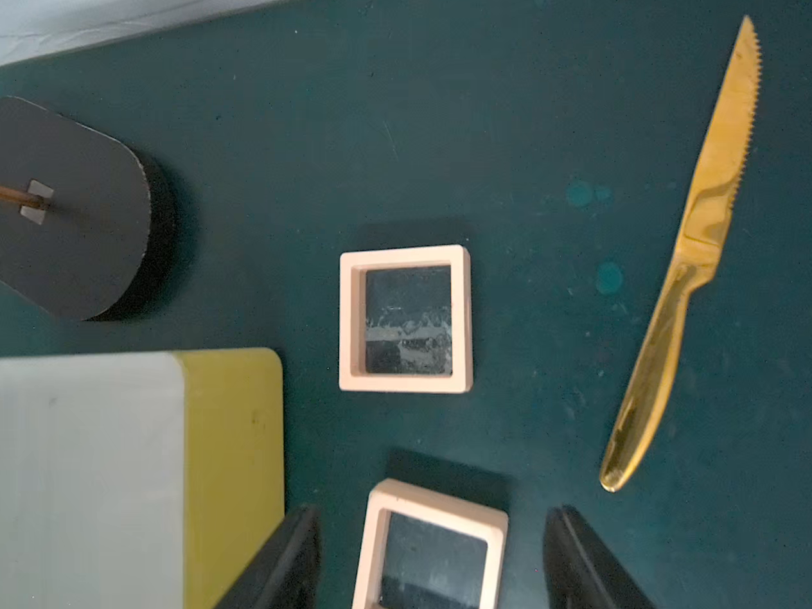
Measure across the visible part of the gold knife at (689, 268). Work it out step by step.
Real span ≈ 20.9 cm
Edge pixels: (621, 487), (759, 48)
Apparent span = sqrt((759 - 621)^2 + (487 - 48)^2) = 460 px
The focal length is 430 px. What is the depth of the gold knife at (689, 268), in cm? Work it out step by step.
Distance = focal length * real span / apparent span = 430 * 20.9 / 460 = 19.5 cm
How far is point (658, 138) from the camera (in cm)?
21.8
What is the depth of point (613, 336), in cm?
21.4
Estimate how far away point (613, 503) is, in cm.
20.7
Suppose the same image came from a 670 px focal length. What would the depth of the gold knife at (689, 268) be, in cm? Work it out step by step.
Distance = focal length * real span / apparent span = 670 * 20.9 / 460 = 30.4 cm
